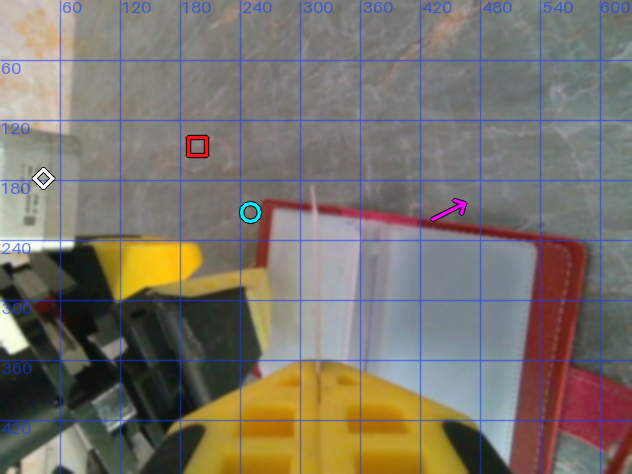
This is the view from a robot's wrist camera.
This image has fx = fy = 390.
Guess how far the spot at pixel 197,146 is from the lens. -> Around 286 millimeters.
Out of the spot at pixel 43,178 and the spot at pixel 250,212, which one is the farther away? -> the spot at pixel 250,212
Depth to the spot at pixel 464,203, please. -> It's 148 millimeters away.
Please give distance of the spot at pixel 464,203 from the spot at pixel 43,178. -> The distance is about 151 millimeters.
